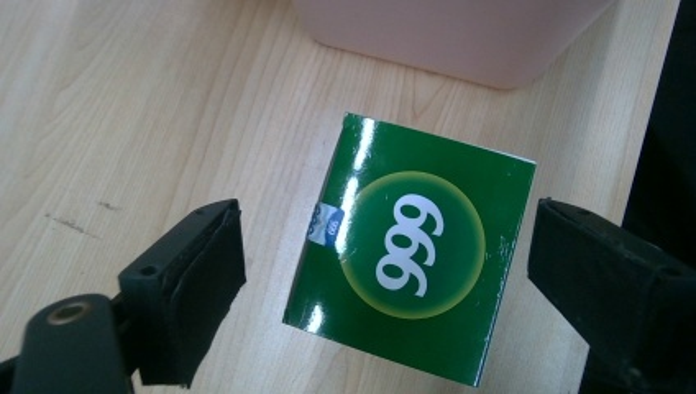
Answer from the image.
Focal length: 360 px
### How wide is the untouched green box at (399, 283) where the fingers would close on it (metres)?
0.073 m

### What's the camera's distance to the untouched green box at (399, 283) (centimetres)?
13.0 cm

